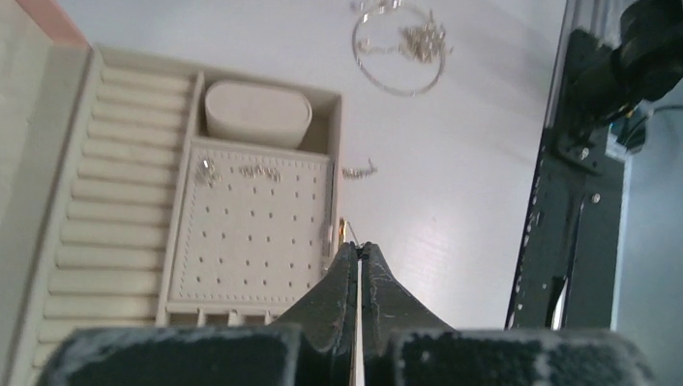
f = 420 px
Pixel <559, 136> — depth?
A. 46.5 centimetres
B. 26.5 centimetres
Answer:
A
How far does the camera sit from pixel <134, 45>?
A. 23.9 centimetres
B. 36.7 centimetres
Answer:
B
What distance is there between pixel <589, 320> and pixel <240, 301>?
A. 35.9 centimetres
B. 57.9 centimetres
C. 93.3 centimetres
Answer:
A
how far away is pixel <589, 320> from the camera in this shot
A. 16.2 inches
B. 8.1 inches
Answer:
A
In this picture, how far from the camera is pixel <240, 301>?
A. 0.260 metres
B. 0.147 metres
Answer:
A
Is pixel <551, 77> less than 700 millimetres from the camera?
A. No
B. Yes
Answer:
B
